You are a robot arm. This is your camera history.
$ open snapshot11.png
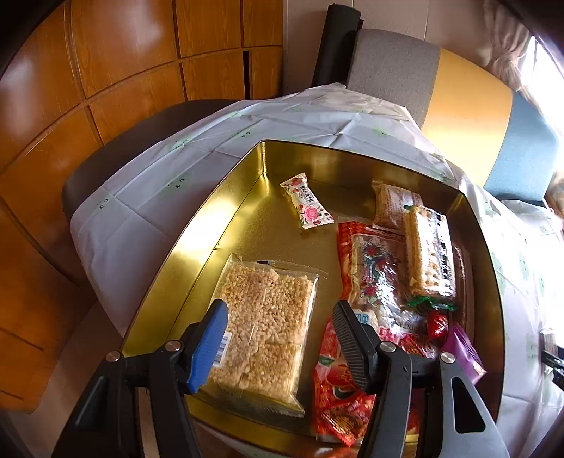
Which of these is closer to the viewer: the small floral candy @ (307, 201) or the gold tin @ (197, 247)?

The gold tin

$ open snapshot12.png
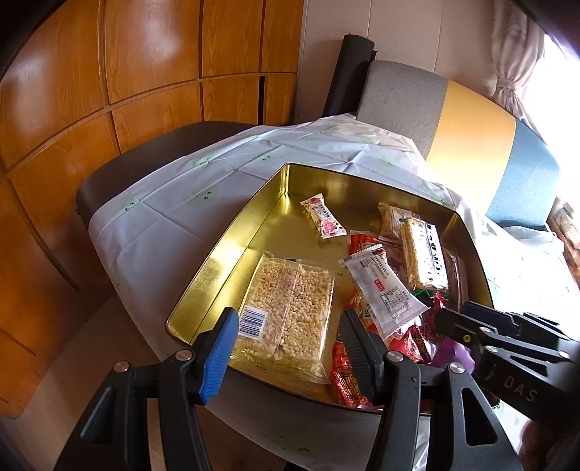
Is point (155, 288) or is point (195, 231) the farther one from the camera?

Point (195, 231)

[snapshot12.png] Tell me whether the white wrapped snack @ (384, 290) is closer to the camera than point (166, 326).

Nope

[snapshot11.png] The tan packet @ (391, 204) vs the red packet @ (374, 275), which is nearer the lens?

The red packet

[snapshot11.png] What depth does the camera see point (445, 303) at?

0.145 metres

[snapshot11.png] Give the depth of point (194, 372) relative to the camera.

0.062 metres

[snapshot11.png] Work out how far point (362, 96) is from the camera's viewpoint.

0.620 metres

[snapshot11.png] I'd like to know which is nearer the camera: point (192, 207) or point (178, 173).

Point (192, 207)

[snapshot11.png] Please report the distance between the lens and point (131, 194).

0.275 metres

